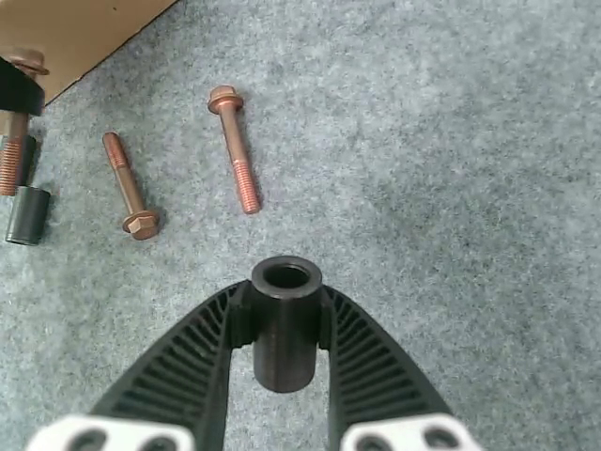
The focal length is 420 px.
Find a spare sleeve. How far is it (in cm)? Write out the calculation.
Position in the image: (27, 214)
Endpoints: (22, 244), (34, 188)
Span in the image = √((34 - 22)² + (244 - 188)²) = 57 px
Actual span ≈ 3.4 cm
Depth = focal length × actual span / span in the image = 420 × 3.4 / 57 = 25.1 cm
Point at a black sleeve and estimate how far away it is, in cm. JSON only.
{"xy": [284, 329], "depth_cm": 11.7}
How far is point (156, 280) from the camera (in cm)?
24.1
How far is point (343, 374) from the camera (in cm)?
9.4
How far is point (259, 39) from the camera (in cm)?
26.2
